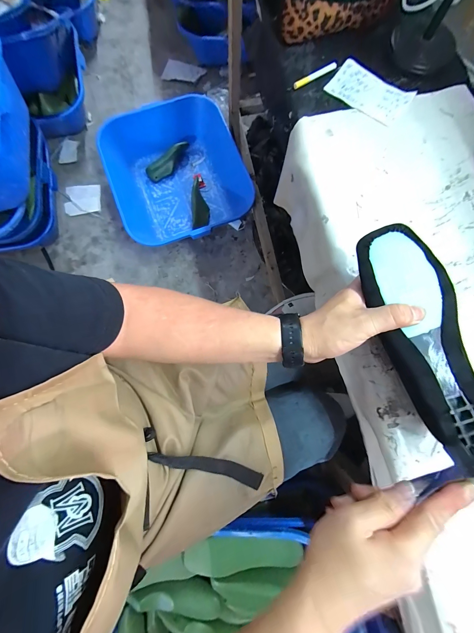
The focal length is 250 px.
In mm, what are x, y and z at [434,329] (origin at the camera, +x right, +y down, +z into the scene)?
(201, 13, 253)

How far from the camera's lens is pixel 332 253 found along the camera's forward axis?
0.365 m

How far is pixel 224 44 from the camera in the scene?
45.91 inches

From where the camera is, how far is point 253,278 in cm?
109.8

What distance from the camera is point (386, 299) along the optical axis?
26.2cm

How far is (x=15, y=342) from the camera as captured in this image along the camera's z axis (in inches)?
7.12

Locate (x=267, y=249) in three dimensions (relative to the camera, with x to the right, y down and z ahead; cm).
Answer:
(11.7, -25.3, 95.1)

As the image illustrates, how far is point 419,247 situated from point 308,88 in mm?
343

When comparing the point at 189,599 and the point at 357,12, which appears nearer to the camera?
the point at 357,12

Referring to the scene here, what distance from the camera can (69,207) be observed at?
1.128 m

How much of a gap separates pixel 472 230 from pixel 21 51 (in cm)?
141.6

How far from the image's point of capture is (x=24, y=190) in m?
0.738

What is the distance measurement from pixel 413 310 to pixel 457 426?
12.5 cm

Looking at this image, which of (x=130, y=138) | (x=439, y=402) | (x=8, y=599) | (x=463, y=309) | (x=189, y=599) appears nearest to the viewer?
(x=8, y=599)

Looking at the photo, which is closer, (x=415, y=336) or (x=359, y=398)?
(x=415, y=336)

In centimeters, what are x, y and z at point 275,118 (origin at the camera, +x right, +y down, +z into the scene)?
(7.8, -40.4, 51.1)

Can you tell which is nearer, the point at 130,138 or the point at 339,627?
the point at 339,627

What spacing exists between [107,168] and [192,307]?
1.070m

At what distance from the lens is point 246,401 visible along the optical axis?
0.453 metres

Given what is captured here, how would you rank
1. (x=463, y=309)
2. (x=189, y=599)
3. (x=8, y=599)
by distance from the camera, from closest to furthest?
(x=8, y=599)
(x=463, y=309)
(x=189, y=599)

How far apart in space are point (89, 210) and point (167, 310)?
1107mm

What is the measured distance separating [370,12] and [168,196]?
907 mm

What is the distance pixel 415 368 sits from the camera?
26.7 centimetres
